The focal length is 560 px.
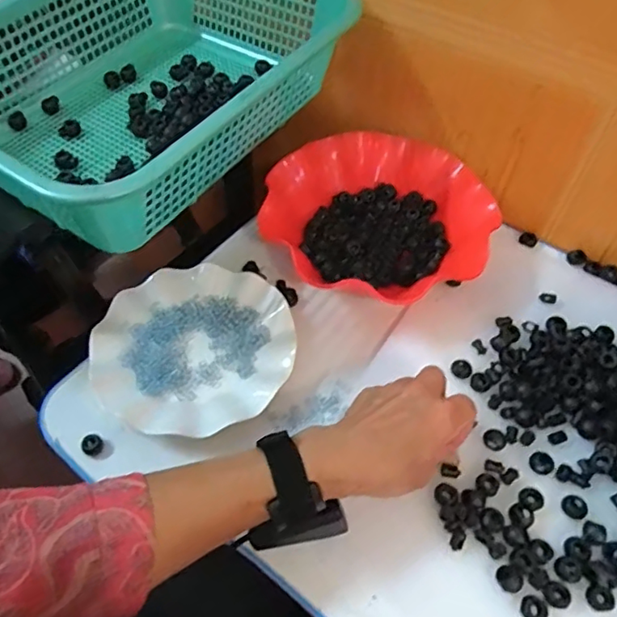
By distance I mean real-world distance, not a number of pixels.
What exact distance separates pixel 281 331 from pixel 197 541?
21.9 centimetres

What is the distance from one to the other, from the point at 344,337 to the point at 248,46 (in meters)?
0.371

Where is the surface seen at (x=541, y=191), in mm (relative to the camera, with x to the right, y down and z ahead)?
(234, -120, 594)

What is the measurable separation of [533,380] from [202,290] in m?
0.314

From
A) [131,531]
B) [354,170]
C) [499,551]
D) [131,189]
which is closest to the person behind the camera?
[131,531]

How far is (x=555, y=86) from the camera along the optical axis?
1.710 feet

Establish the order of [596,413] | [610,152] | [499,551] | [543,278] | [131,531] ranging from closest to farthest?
[131,531] < [499,551] < [596,413] < [610,152] < [543,278]

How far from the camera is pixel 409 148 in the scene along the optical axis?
2.087ft

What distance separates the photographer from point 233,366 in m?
0.514

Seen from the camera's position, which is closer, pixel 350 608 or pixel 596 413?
pixel 350 608

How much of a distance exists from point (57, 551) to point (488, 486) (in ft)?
1.030

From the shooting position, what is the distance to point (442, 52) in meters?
0.571

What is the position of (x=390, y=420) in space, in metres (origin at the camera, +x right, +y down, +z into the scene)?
(0.056, 0.078, 0.404)

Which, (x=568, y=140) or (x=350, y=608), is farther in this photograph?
(x=568, y=140)

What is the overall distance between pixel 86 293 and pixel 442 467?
672 mm

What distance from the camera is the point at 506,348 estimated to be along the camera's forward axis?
1.733 ft

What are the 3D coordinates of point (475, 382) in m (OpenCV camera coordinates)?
(0.144, 0.064, 0.509)

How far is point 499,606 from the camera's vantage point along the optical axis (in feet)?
1.343

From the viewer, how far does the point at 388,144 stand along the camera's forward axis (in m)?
0.640

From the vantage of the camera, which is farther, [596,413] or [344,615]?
[596,413]

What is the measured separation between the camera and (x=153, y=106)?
58.2 cm

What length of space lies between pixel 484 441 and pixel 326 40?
37.2cm

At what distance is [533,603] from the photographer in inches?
16.00
